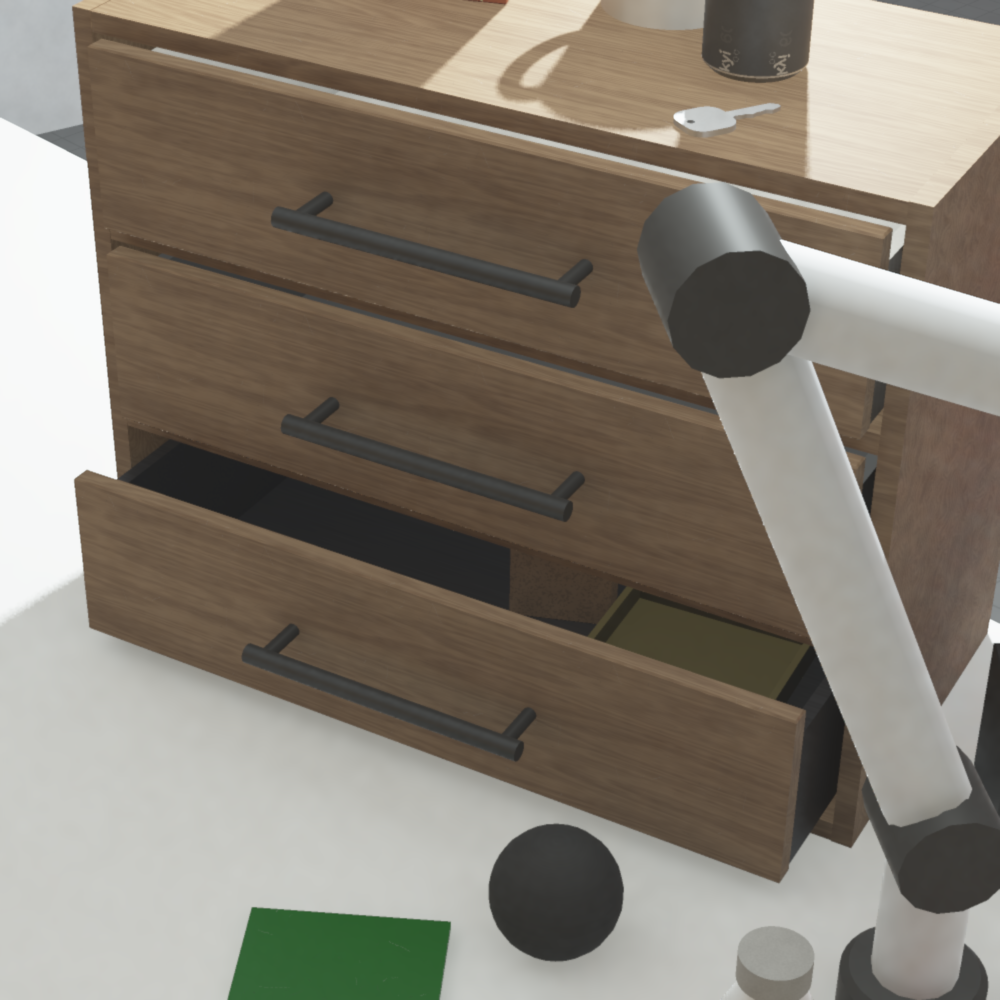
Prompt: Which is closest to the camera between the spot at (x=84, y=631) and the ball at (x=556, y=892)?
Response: The ball at (x=556, y=892).

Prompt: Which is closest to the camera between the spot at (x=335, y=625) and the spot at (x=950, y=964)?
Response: The spot at (x=950, y=964).

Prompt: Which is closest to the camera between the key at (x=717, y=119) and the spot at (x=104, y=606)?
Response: The key at (x=717, y=119).

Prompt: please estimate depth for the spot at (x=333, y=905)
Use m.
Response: Roughly 1.147 metres.

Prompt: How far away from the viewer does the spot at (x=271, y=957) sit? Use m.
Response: Roughly 1.109 metres.

